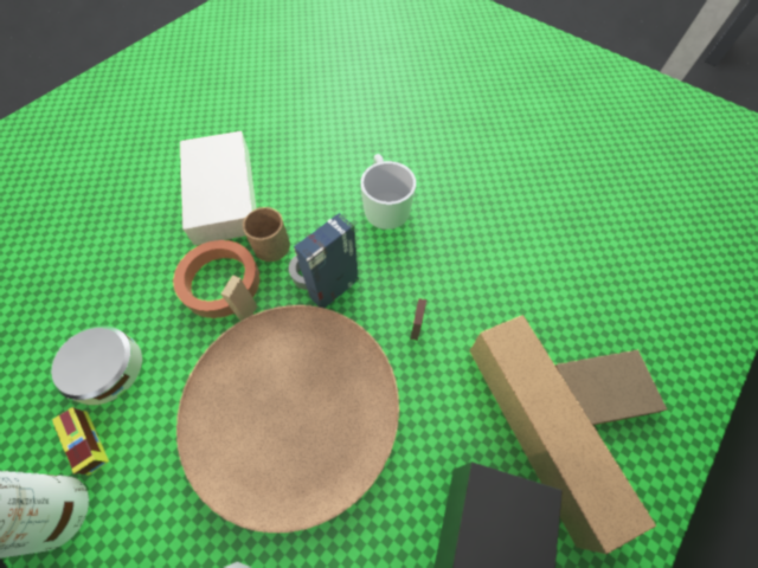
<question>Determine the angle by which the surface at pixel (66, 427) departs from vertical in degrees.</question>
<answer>approx. 90°</answer>
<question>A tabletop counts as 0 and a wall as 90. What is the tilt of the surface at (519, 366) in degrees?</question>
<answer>approx. 0°</answer>
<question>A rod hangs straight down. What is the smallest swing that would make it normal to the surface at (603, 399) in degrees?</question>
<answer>approx. 0°</answer>
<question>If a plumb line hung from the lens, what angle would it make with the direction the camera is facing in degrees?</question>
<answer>approx. 28°</answer>
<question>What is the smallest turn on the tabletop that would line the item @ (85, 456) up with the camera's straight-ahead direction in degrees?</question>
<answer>approx. 38°</answer>
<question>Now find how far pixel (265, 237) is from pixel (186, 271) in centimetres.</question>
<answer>approx. 11 cm</answer>
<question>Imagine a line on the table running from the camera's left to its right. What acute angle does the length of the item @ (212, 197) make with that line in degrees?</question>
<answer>approx. 76°</answer>
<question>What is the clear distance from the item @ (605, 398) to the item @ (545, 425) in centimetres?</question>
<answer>approx. 1 cm</answer>
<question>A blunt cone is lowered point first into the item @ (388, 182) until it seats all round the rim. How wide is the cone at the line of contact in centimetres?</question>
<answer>approx. 7 cm</answer>
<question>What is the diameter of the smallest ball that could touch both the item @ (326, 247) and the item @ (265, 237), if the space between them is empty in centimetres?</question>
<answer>approx. 7 cm</answer>
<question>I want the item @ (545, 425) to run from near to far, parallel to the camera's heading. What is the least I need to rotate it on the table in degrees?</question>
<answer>approx. 24°</answer>
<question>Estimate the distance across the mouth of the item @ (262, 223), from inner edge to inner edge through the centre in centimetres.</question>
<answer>approx. 5 cm</answer>
